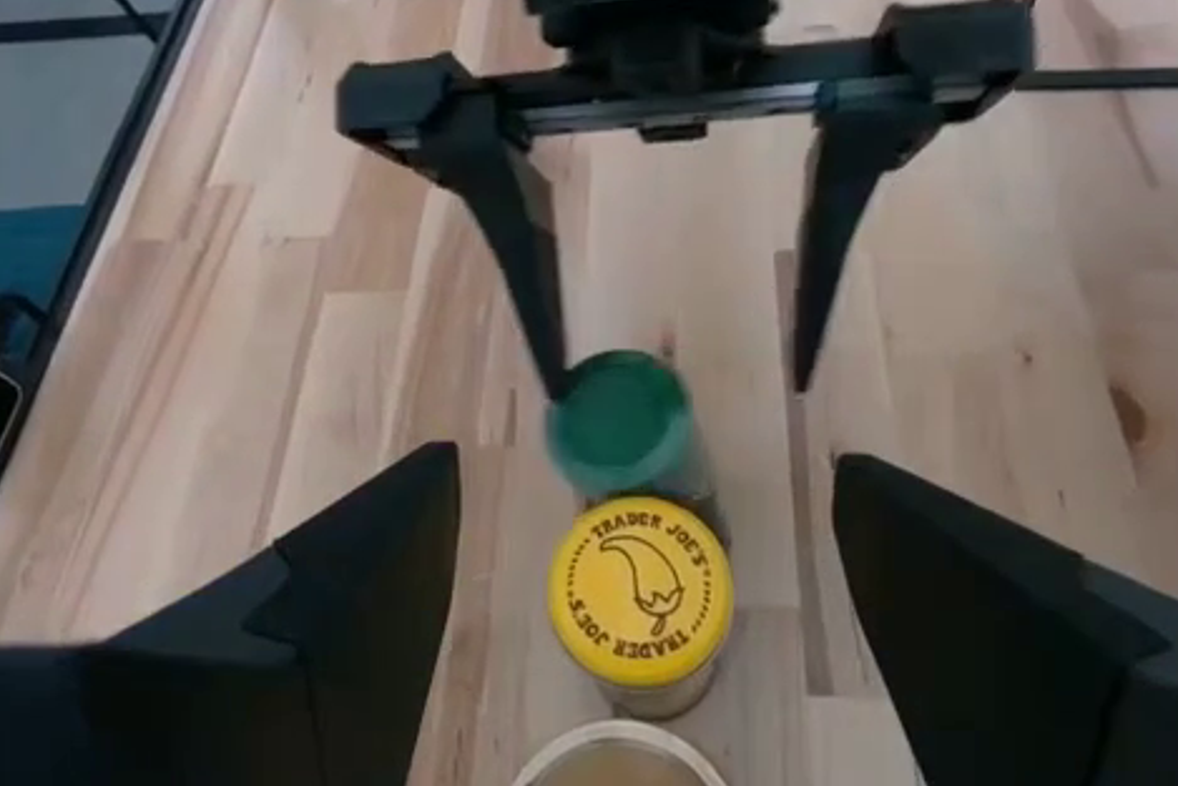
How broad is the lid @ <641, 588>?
Close to 4.8 cm.
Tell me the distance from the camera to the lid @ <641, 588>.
The lid @ <641, 588> sits about 21.0 cm away.
